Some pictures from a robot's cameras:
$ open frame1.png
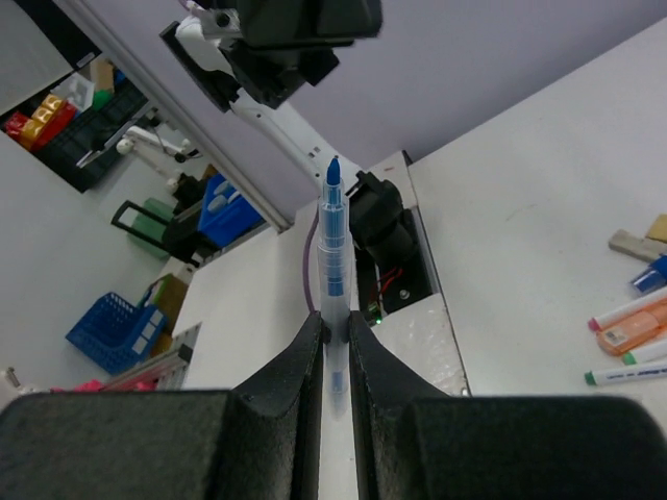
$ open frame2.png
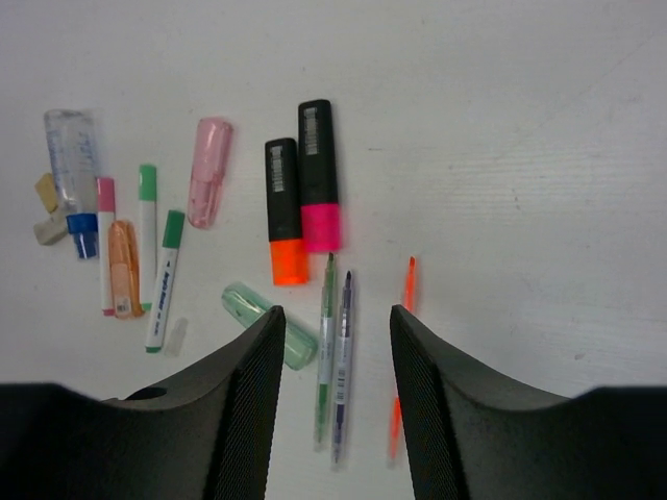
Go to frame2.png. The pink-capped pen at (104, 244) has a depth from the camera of 14.0 inches.
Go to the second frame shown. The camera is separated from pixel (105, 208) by 14.0 inches.
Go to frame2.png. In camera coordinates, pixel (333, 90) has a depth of 11.3 inches.
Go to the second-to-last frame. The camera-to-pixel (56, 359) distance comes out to 82.8 inches.
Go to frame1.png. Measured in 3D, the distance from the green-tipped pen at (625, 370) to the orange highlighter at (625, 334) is 1.4 inches.
